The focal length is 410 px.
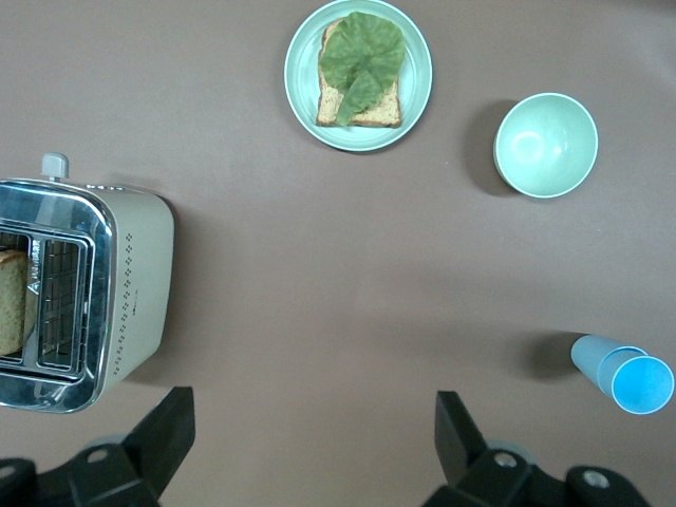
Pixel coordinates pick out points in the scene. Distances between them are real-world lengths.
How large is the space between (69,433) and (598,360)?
79.3 cm

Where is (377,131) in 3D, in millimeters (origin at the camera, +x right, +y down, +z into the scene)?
(51, -177, 570)

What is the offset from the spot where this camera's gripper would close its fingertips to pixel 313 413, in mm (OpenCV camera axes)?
(-33, 179, 471)

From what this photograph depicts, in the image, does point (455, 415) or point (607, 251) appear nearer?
point (455, 415)

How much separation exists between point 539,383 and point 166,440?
2.094ft

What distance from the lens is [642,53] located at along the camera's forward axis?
56.9 cm

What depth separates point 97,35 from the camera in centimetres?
55.8

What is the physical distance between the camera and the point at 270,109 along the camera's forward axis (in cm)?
57.4

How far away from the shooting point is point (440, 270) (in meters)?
0.61

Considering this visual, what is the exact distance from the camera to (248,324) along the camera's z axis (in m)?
0.62

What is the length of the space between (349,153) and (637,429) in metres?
0.63

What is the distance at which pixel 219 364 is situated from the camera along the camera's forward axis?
624 millimetres

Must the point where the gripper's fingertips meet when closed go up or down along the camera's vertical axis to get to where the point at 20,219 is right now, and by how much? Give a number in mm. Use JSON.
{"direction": "up", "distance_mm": 103}

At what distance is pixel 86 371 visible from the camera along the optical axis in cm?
44.7

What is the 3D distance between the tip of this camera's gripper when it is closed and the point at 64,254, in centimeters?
41.5

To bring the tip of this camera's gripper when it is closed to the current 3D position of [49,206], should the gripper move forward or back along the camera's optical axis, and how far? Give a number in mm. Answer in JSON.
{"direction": "forward", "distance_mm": 254}

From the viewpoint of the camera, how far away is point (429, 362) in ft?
2.05

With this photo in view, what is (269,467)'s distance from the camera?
64.7 cm

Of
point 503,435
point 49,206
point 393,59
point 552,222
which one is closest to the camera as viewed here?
point 49,206

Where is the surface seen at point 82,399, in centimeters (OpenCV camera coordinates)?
(-28.7, 15.7, 45.0)

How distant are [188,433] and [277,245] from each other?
46.3 centimetres

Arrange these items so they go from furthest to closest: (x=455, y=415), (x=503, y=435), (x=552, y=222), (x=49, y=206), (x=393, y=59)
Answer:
1. (x=503, y=435)
2. (x=552, y=222)
3. (x=393, y=59)
4. (x=49, y=206)
5. (x=455, y=415)

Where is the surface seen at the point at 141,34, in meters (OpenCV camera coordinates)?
(-0.276, -0.308, 0.559)

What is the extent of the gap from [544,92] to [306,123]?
1.111 feet

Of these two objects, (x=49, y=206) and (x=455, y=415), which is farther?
(x=49, y=206)

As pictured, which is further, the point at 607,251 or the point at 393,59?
the point at 607,251
